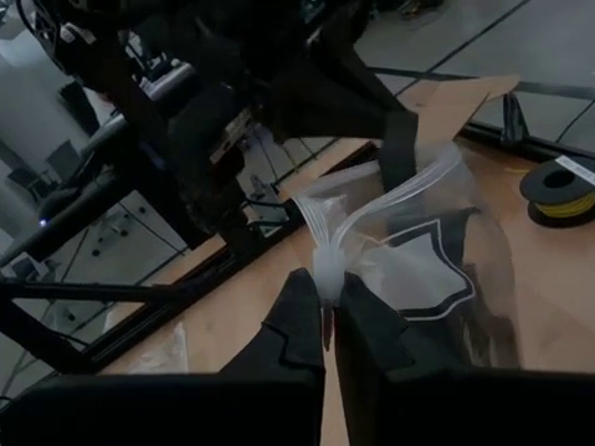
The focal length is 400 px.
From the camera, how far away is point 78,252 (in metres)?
3.76

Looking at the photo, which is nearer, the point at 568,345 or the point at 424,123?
the point at 568,345

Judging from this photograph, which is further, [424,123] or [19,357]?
[19,357]

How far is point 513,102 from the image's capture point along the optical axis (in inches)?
20.03

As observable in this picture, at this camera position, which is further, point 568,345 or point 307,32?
point 568,345

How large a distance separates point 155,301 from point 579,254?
0.57 metres

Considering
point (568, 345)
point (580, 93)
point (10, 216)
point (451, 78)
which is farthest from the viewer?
point (10, 216)

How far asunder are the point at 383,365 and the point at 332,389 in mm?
363

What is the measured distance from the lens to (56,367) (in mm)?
652

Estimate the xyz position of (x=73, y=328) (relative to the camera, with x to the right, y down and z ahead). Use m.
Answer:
(-1.592, 0.751, 2.786)

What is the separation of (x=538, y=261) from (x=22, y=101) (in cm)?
547.8

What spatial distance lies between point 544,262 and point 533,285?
0.03 m

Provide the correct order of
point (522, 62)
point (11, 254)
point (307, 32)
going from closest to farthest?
point (307, 32), point (11, 254), point (522, 62)

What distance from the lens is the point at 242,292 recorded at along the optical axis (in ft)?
2.00

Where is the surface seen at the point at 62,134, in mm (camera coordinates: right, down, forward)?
(-2841, -1066, 4734)

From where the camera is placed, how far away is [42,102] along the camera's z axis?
14.882ft

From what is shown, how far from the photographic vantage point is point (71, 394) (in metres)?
0.03

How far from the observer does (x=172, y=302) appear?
26.13 inches

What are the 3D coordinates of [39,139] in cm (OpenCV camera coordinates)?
(-307.5, -98.9, 463.9)

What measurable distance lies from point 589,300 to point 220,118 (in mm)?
320

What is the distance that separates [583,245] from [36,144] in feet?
18.12

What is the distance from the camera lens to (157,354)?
613mm

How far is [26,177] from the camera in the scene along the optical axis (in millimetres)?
4490
